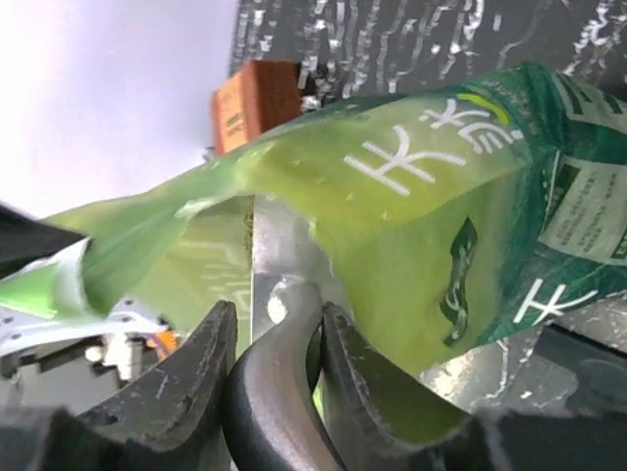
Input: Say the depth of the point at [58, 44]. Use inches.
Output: about 27.7 in
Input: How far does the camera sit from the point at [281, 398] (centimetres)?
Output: about 9.6 cm
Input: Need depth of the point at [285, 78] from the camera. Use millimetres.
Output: about 600 mm
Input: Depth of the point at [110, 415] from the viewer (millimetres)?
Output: about 72 mm
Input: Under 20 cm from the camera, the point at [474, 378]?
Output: no
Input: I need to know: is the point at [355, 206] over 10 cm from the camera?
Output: yes
